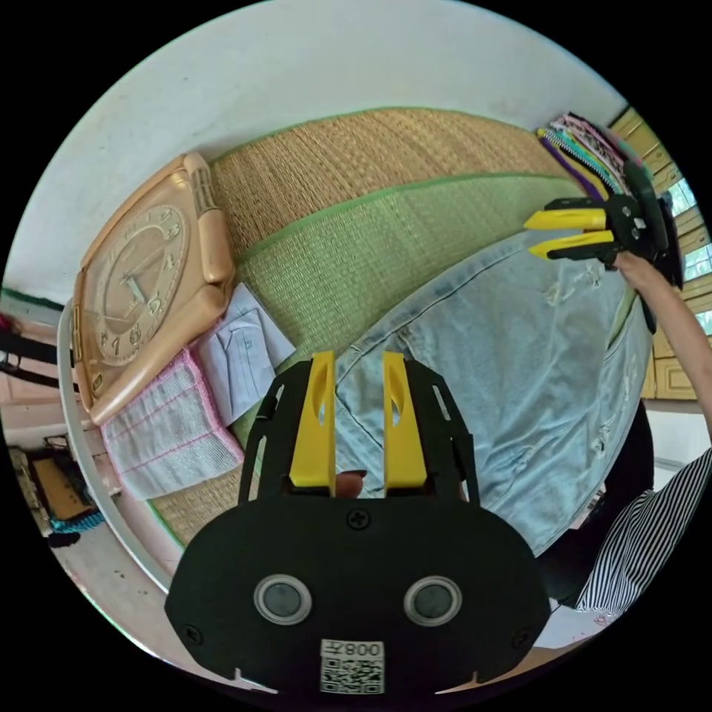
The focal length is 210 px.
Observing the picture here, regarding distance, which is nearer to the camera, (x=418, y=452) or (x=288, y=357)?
(x=418, y=452)

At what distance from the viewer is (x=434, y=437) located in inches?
2.95

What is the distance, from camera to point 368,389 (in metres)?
0.217

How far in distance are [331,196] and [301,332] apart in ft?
0.684

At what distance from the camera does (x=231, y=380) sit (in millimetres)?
226

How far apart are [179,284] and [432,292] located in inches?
12.50

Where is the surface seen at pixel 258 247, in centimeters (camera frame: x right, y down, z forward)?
(-13.7, -15.7, 23.8)

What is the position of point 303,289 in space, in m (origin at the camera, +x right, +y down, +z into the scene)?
(-0.069, -0.090, 0.241)

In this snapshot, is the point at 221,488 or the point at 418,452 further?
the point at 221,488

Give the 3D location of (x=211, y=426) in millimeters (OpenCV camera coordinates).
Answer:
(-181, 75, 209)

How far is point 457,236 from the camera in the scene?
256 millimetres

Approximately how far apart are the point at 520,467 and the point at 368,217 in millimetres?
424

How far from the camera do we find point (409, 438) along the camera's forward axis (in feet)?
0.246

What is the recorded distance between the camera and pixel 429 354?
227 millimetres

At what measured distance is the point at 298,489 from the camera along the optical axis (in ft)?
0.201

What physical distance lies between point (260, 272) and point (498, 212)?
0.405 metres

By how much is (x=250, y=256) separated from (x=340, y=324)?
15.8 cm

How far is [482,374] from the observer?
23.5cm

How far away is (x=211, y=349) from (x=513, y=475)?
0.454 metres

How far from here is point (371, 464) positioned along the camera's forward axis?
22.1 centimetres

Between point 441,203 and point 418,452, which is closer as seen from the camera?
point 418,452
